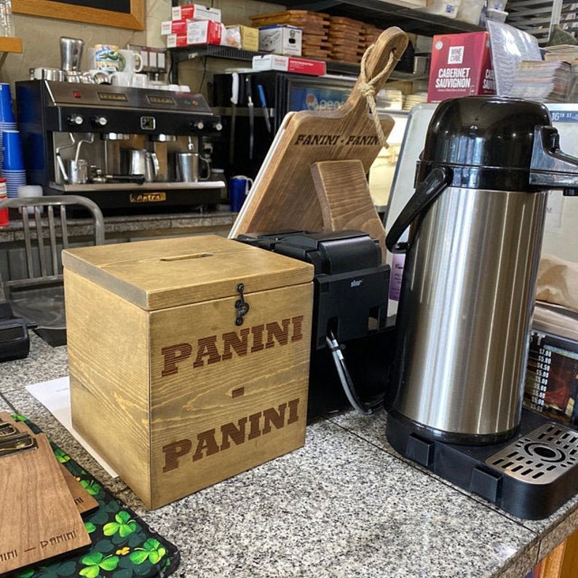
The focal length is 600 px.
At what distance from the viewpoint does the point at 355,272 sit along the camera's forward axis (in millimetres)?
848

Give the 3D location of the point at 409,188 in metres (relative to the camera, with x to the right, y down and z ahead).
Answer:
(0.30, -0.25, 1.48)

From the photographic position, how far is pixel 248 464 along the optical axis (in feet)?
2.51

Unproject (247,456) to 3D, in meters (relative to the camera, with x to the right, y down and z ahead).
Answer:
(-0.05, 0.21, 0.76)

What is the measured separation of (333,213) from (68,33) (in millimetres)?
2467

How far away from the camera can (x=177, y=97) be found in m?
2.70

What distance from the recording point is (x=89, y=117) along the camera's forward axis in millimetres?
2402

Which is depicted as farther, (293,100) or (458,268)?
(293,100)

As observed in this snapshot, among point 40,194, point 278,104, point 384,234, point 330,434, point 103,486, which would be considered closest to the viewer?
point 103,486

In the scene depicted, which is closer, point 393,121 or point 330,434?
point 330,434

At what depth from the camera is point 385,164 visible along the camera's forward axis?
3939 mm

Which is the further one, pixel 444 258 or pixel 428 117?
pixel 428 117

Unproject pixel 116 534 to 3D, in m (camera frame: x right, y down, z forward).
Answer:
(-0.18, 0.25, 0.62)

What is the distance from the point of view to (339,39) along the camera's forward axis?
140 inches

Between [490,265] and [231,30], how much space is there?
270 centimetres

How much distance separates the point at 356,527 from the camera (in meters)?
0.67

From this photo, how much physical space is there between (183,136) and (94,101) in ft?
1.47

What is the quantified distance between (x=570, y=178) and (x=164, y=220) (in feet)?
7.27

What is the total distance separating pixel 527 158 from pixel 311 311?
1.04 feet

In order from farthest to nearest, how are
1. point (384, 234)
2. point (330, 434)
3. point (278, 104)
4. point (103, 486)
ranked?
1. point (278, 104)
2. point (384, 234)
3. point (330, 434)
4. point (103, 486)

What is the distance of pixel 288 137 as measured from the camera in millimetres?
1049

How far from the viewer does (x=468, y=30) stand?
4.30 meters

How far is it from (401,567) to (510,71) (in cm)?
119
